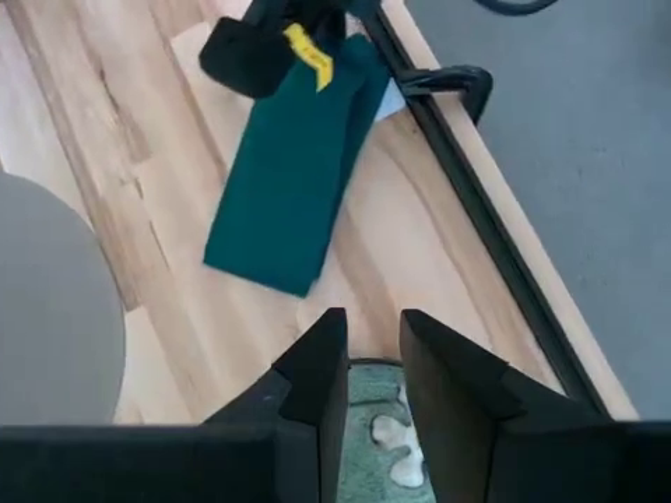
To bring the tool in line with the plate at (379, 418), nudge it right.
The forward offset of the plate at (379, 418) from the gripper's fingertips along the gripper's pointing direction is 224 mm.
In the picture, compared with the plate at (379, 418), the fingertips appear higher.
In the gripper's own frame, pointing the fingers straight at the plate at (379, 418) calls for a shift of 28 mm to the right and 220 mm down.
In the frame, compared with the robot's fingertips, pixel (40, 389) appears lower.
